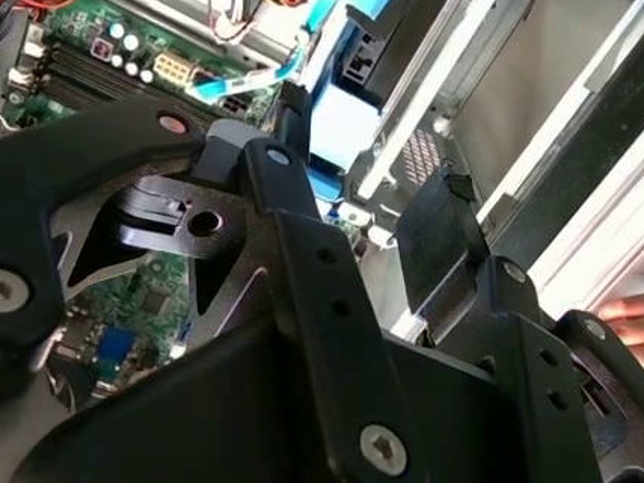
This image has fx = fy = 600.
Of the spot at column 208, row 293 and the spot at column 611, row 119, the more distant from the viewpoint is the spot at column 611, row 119.
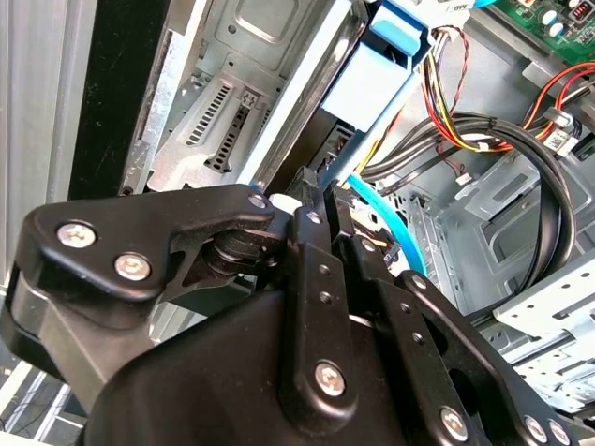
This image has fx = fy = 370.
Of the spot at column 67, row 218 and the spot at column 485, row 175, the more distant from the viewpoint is the spot at column 485, row 175.
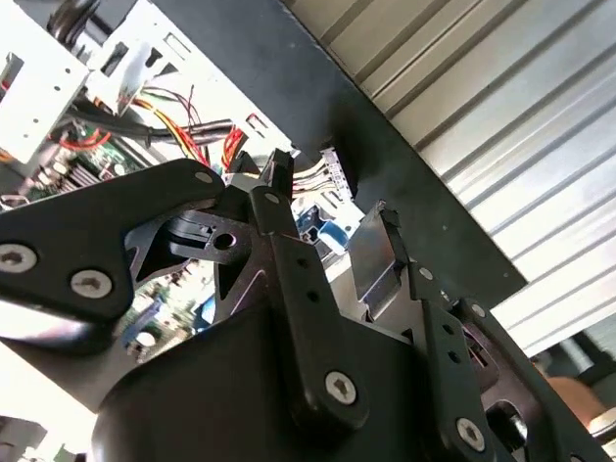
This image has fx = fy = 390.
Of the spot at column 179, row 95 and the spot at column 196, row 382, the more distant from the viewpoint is the spot at column 179, row 95.
